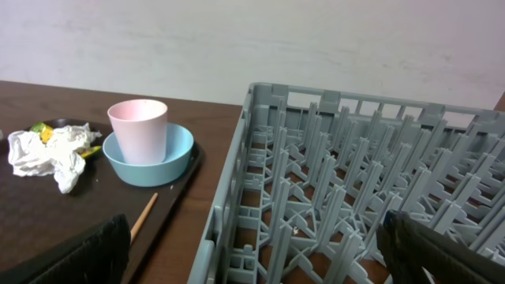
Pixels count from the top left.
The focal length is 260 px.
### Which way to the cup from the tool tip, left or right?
Left.

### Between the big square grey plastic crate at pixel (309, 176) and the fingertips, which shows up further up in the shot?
The big square grey plastic crate at pixel (309, 176).

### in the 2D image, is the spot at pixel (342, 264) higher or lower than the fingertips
Lower.

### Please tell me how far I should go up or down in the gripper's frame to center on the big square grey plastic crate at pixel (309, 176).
12.7 centimeters down.

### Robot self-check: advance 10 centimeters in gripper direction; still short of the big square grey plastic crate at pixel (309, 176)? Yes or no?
Yes.

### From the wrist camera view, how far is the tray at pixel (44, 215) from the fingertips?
About 30.3 centimeters.

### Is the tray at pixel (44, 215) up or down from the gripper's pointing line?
Down.

